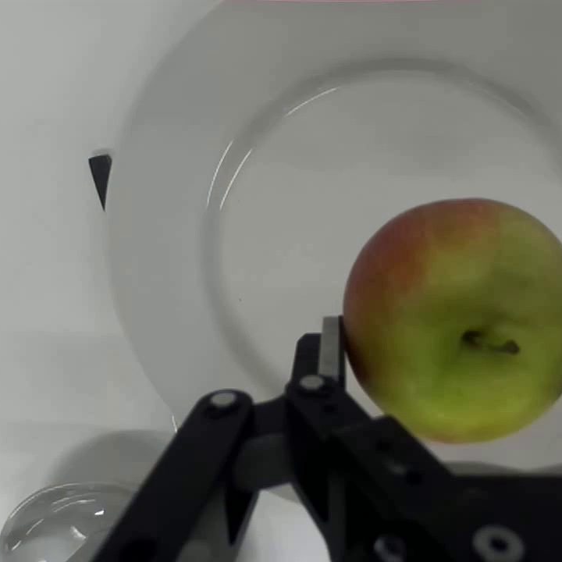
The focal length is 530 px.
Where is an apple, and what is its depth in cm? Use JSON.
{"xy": [465, 313], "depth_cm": 13.3}
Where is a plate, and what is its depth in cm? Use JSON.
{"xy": [166, 234], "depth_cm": 24.6}
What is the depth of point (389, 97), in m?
0.230
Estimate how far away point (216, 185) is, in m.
0.245
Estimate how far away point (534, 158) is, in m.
0.231
